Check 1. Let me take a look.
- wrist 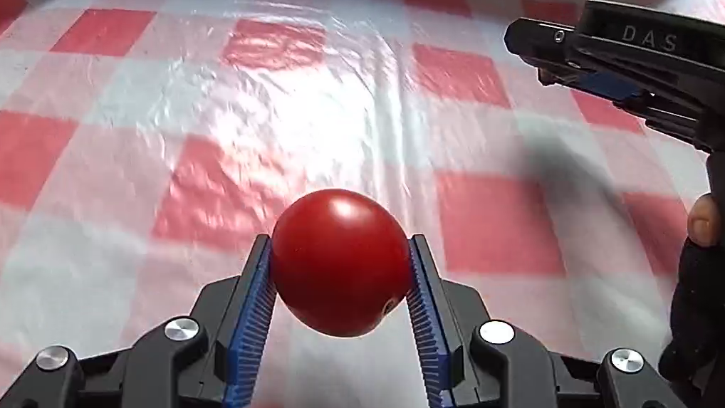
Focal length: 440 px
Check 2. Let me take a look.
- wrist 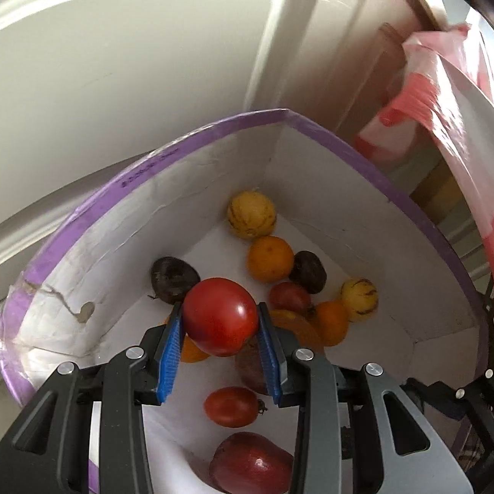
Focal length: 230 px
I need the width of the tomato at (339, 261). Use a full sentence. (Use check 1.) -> The width of the tomato at (339, 261) is 0.036 m.
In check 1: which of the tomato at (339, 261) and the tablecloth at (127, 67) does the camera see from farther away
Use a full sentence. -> Of the tomato at (339, 261) and the tablecloth at (127, 67), the camera is farther from the tablecloth.
